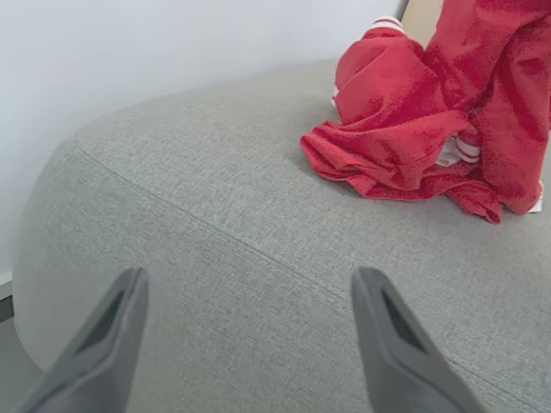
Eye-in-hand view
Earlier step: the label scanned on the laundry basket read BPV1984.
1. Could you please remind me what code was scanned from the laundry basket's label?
BPV1984
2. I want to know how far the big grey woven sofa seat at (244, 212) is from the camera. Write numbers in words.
Fifteen inches
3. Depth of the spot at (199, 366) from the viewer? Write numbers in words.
Fourteen inches
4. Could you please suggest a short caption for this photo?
Crumpled garment on a padded seat
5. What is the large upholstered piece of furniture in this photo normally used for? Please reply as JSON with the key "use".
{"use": "sitting or lounging on"}
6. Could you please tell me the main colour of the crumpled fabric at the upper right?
Red
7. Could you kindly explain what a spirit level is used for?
A spirit level is used to check whether a surface is perfectly horizontal or vertical.
